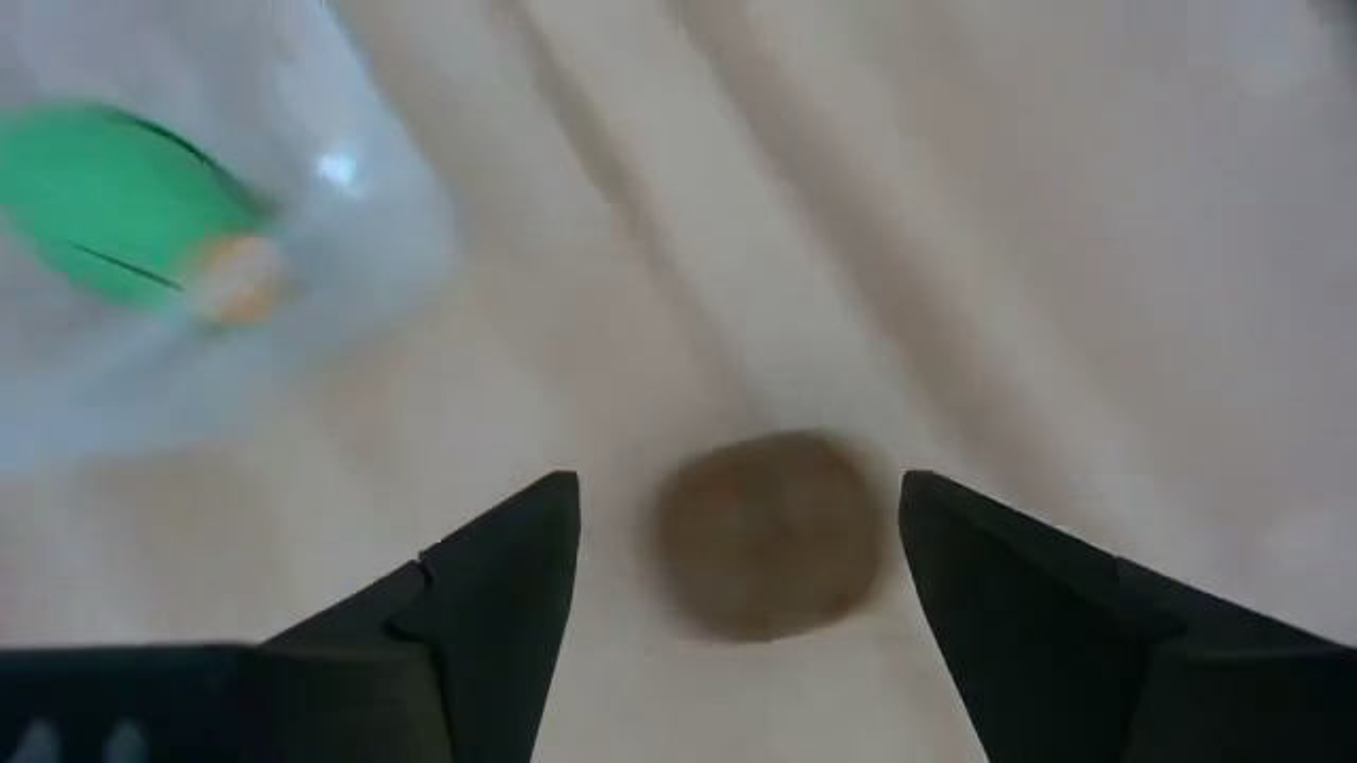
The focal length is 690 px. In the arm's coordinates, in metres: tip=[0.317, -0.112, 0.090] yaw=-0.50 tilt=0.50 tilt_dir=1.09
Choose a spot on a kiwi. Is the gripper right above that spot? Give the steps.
Kiwi: at (772, 533)
Going straight down, the gripper lands at: (722, 502)
Error right in the picture: about 0.011 m
Error up in the picture: about -0.008 m
Picture right, in the arm's axes = (cos(yaw), sin(yaw)) = (cos(-0.50), sin(-0.50)) = (0.878, -0.479)
Picture up, in the arm's axes = (-sin(yaw), cos(yaw)) = (0.479, 0.878)
Move = error right * picture right + error up * picture up = 0.011 * (0.878, -0.479) + (-0.008) * (0.479, 0.878) = (0.006, -0.012) m
Target = tip + move = (0.317, -0.112) + (0.006, -0.012) = (0.323, -0.124) m
Distance to move = sqrt(0.006^2 + (-0.012)^2) = 0.013 m
Lined up (within 0.02 m)? 0.013 < 0.02, so yes
